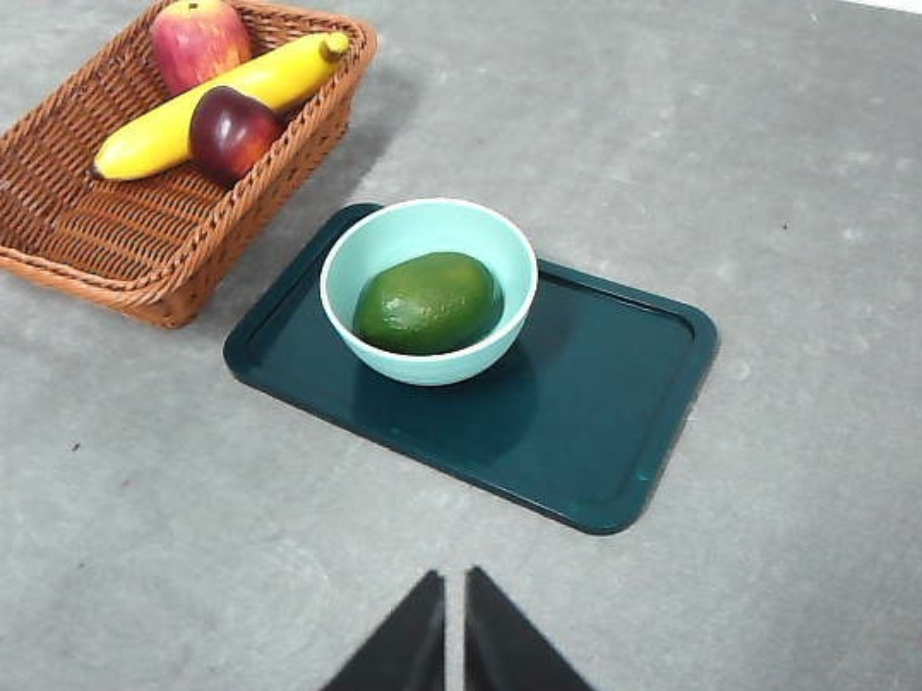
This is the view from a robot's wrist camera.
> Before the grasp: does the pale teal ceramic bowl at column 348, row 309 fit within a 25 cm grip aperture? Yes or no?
Yes.
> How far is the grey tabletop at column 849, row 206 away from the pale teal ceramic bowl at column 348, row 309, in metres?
0.338 m.
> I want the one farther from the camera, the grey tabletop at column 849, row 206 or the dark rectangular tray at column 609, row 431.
The grey tabletop.
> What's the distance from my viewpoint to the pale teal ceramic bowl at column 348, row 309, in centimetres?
43.0 cm.
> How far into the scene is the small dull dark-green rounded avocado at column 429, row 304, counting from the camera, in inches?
16.6 in.
